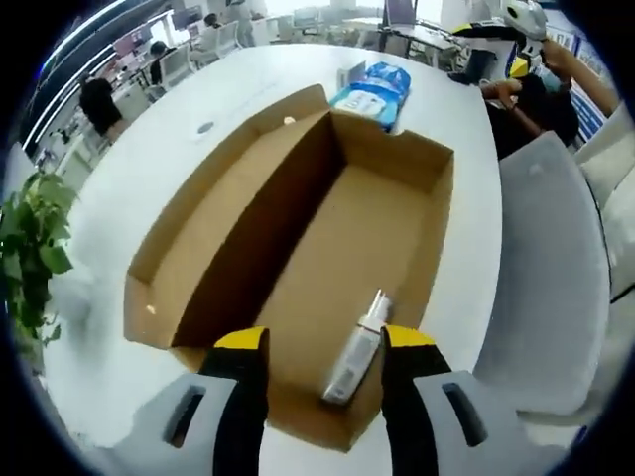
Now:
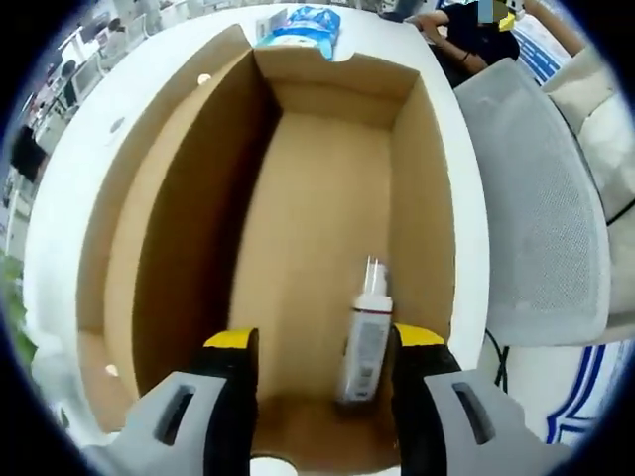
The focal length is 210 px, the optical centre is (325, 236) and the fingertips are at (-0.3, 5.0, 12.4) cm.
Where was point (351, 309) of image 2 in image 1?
[355, 324]
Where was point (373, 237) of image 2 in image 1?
[390, 277]
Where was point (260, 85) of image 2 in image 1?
[332, 138]
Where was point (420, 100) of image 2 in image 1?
[448, 176]
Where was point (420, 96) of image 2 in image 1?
[449, 173]
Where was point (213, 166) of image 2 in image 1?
[285, 197]
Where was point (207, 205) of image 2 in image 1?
[273, 225]
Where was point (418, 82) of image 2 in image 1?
[451, 160]
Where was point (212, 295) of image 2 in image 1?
[255, 290]
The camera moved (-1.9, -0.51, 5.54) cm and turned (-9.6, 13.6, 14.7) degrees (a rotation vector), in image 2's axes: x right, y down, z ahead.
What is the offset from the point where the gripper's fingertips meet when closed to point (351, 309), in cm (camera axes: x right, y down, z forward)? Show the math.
Same point in image 1: (355, 324)
Lens distortion: too large to triangulate
Depth: about 16.0 cm
Right of the camera: about 2.1 cm
Down from the camera: about 5.9 cm
From the fingertips = (right, down, depth) - fingertips = (2.1, 5.9, 16.0) - (-0.3, 5.0, 12.4) = (2.4, 0.9, 3.6) cm
If I closed now, would that point be between the fingertips? no
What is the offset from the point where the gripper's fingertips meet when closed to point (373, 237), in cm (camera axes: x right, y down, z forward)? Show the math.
Same point in image 1: (390, 277)
Lens distortion: too large to triangulate
Depth: about 17.8 cm
Right of the camera = (x - centre x) * depth / focal length = (373 - 325) * 17.8 / 210 = 4.1 cm
Down from the camera = (y - centre y) * depth / focal length = (237 - 236) * 17.8 / 210 = 0.1 cm
From the fingertips = (right, down, depth) - fingertips = (4.1, 0.1, 17.8) - (-0.3, 5.0, 12.4) = (4.4, -4.9, 5.4) cm
If I closed now, would that point be between the fingertips? no
